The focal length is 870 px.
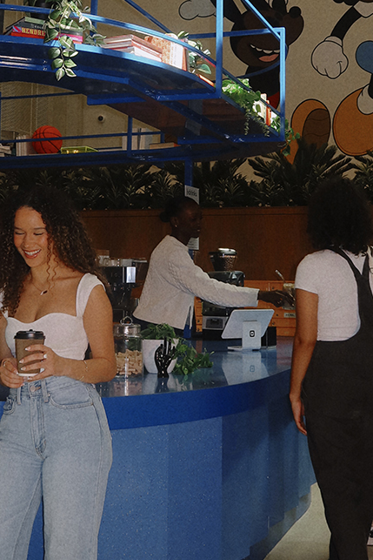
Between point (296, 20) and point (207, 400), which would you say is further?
point (296, 20)

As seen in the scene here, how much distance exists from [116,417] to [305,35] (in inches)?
431

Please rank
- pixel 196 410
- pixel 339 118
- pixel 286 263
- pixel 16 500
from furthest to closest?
1. pixel 339 118
2. pixel 286 263
3. pixel 196 410
4. pixel 16 500

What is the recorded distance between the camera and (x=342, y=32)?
1285 cm

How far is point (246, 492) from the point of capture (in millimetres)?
3872

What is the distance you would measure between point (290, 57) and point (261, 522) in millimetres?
10279

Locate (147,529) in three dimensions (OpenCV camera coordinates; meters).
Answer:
(-0.14, 0.88, 3.29)

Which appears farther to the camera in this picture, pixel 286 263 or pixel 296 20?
pixel 296 20

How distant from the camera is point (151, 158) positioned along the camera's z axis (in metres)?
7.21

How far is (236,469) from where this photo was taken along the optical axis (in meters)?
3.76

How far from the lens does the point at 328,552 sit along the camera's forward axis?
4.73 metres

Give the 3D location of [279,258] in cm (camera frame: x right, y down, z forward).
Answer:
(105, -26, 999)

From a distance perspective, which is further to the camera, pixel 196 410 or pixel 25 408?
pixel 196 410

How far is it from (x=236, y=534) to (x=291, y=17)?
10849 millimetres

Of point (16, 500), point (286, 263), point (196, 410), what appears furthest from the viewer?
point (286, 263)

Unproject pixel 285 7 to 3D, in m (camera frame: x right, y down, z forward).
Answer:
(1.57, -4.25, 13.27)

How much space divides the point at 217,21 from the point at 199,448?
8.83ft

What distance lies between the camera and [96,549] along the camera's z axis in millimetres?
2750

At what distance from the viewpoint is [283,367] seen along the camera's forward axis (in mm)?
4475

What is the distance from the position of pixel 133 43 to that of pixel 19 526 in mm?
2539

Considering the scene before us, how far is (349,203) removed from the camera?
360 cm

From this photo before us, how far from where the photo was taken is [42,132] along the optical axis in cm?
808

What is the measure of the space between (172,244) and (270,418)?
1183 mm
